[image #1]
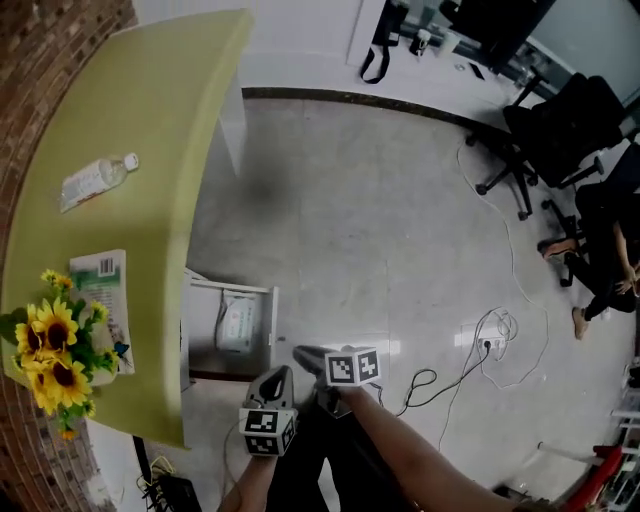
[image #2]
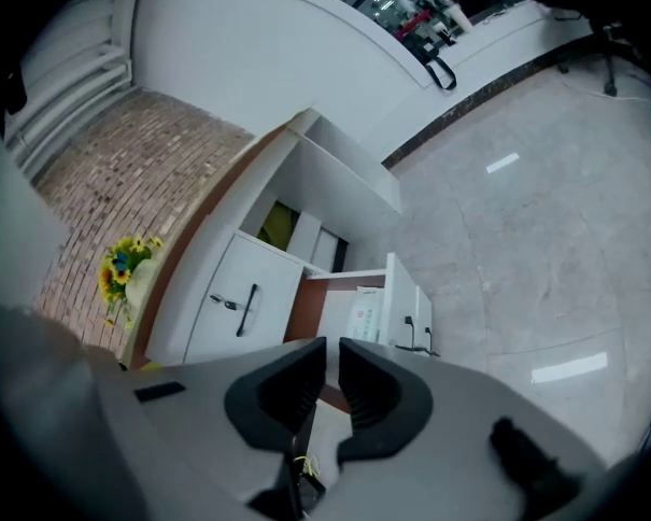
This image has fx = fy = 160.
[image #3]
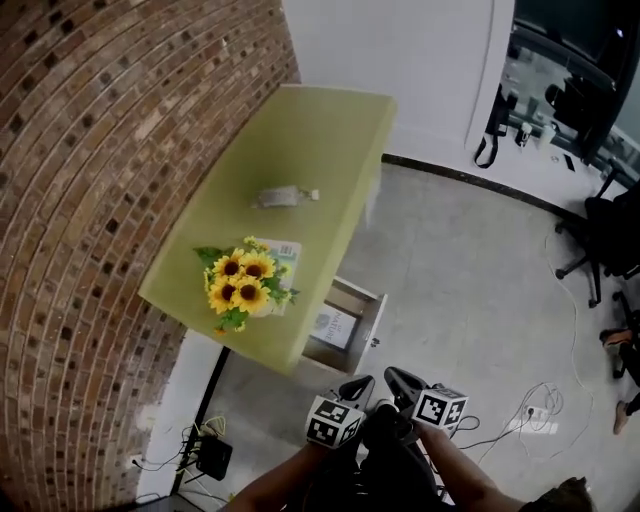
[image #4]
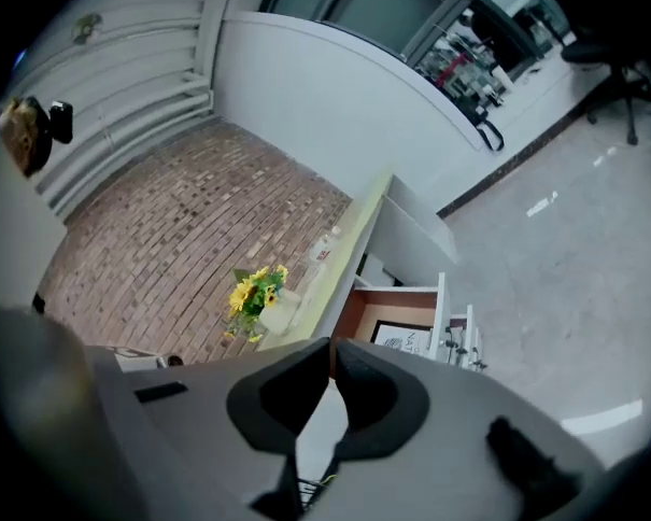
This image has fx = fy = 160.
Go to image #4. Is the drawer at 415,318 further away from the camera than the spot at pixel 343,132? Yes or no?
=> No
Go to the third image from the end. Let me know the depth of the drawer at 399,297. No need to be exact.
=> Roughly 0.25 metres
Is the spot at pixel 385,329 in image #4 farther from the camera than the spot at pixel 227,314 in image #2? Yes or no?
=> Yes
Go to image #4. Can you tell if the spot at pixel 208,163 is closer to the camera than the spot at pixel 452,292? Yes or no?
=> No
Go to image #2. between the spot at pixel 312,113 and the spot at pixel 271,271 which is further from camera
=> The spot at pixel 312,113
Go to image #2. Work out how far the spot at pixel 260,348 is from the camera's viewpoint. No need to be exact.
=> Roughly 0.31 metres
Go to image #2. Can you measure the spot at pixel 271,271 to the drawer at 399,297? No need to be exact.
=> Roughly 0.28 metres
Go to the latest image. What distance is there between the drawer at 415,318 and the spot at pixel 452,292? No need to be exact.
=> Roughly 0.59 metres
